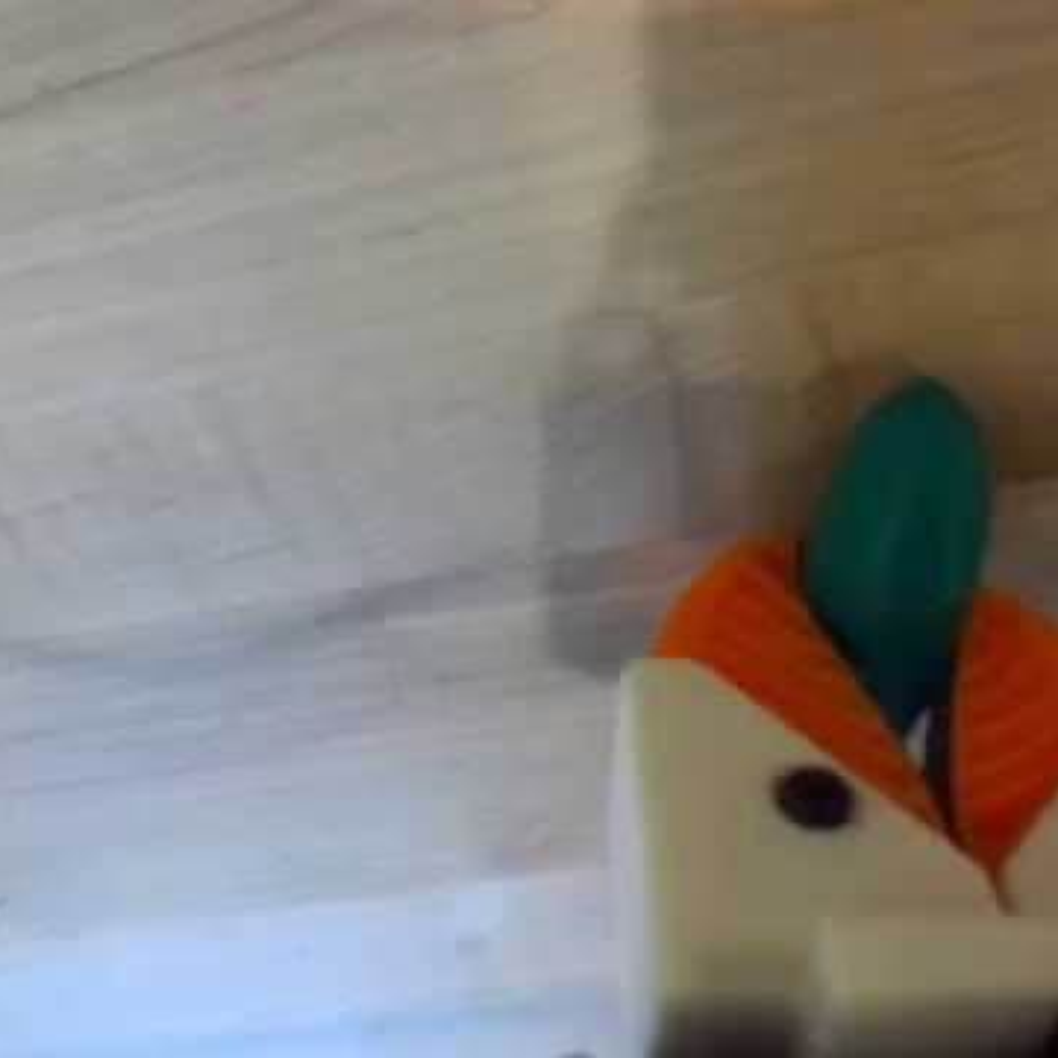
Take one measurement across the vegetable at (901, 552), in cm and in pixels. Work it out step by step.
True size ≈ 2.9 cm
Endpoints: (807, 526), (980, 574)
Size in the image = √((980 − 807)² + (574 − 526)²) = 180 px
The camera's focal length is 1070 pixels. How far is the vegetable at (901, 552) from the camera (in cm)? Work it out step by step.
Distance from the camera = focal length × true size ÷ size in the image = 1070 × 2.9 ÷ 180 = 17.2 cm
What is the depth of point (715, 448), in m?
0.186
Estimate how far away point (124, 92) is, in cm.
15.0
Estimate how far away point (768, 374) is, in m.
0.178
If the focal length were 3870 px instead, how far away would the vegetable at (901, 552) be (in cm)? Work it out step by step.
Distance from the camera = focal length × true size ÷ size in the image = 3870 × 2.9 ÷ 180 = 62.4 cm
